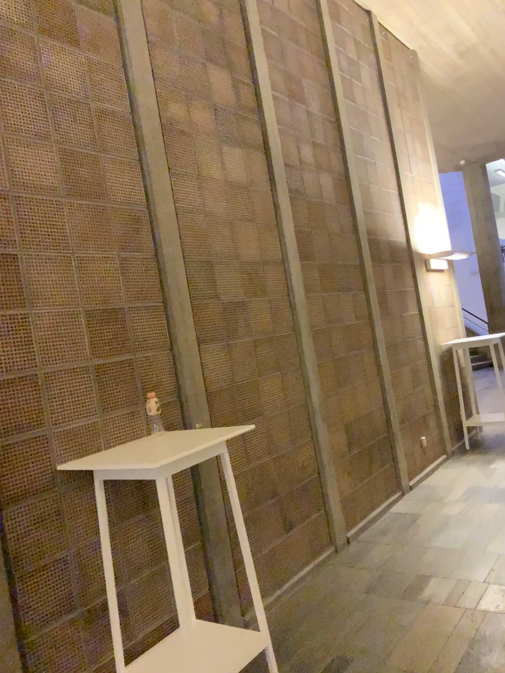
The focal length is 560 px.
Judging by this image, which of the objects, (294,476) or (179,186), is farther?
(294,476)

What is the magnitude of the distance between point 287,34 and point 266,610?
4.16 m

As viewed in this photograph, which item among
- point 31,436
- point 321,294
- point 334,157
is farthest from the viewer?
point 334,157

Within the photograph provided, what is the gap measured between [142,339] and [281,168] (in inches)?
76.5

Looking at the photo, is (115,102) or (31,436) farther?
(115,102)

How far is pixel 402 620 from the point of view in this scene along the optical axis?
287 cm

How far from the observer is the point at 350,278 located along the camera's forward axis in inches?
187

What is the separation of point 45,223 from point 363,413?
304 cm

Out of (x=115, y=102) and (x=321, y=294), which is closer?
(x=115, y=102)

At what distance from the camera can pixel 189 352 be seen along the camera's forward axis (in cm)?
306

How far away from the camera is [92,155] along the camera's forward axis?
2.73 metres

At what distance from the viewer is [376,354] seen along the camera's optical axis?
16.1 feet

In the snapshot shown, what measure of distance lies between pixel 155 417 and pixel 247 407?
80 centimetres

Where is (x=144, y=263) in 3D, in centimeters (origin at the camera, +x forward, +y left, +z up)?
(290, 55, 34)

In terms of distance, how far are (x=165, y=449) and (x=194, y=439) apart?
0.16 metres

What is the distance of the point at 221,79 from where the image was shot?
3.68 m

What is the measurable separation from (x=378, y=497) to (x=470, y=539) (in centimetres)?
96

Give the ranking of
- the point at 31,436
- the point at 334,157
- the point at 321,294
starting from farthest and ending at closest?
the point at 334,157 → the point at 321,294 → the point at 31,436

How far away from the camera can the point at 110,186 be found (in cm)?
280

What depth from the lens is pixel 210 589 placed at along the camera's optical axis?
9.56ft

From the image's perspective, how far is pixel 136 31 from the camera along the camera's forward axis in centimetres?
306

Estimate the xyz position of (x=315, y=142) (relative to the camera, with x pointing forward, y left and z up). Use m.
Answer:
(4.61, -0.53, 1.54)

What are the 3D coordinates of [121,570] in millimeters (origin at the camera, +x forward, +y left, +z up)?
(2543, 591, -1095)
